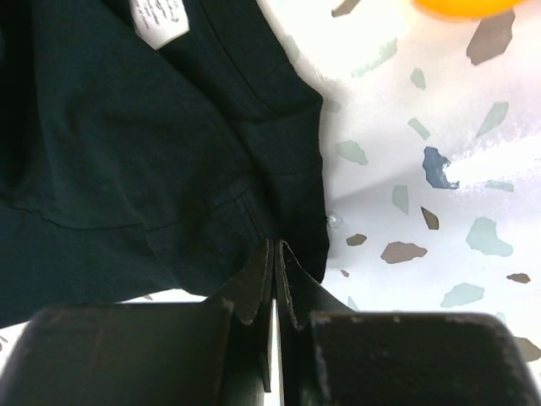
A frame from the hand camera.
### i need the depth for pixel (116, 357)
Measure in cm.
3.1 cm from the camera.

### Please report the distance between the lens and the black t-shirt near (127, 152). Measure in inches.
Roughly 6.7 in.

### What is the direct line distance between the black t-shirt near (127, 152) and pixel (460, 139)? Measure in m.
It's about 0.156 m.

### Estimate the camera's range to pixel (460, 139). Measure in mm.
Somewhere near 135 mm.

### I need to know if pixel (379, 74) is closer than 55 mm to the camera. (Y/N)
N

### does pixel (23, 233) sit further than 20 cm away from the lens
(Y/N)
Y

